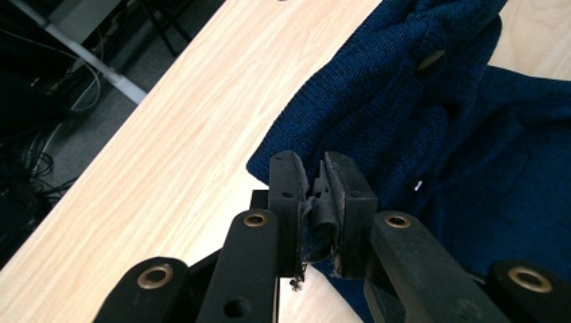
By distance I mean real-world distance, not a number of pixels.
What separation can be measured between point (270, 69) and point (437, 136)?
0.718 feet

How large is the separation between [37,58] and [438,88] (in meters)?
2.037

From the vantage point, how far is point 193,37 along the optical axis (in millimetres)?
1495

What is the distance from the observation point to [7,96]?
1.226 meters

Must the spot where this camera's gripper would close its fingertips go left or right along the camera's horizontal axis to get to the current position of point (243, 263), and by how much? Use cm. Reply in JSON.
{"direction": "left", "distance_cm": 1.8}

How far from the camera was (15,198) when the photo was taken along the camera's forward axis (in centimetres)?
126.5

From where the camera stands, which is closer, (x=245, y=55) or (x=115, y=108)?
(x=245, y=55)

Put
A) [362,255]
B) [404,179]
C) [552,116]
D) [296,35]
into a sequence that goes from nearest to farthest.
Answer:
[362,255]
[404,179]
[552,116]
[296,35]

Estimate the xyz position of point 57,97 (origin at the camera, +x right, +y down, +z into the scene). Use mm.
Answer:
(-1342, -378, 1703)

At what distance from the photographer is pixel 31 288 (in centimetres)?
31.2

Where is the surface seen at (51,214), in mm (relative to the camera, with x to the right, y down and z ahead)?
(-281, 64, 349)

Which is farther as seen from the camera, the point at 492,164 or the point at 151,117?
the point at 151,117

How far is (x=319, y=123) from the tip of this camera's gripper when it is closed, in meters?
0.023

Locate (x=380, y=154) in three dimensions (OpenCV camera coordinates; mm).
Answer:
(46, -4, 142)

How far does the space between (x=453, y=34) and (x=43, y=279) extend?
1.386 feet

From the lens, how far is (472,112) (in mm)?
215

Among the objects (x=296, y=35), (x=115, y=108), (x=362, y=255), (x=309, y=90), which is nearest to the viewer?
(x=362, y=255)

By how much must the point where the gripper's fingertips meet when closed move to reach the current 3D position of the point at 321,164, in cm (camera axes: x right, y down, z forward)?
(0.4, -0.6, 0.1)

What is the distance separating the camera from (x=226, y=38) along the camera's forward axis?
37.3cm

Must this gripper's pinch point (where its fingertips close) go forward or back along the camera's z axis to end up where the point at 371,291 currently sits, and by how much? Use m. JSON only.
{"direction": "back", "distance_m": 0.038}

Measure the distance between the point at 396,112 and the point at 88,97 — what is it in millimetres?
1884

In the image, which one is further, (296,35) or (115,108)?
(115,108)

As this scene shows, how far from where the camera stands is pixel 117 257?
289mm

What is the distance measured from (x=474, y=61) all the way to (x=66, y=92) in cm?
209.7

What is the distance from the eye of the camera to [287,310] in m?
0.218

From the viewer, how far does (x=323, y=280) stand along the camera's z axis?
0.218 metres

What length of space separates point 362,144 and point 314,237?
6.4 cm
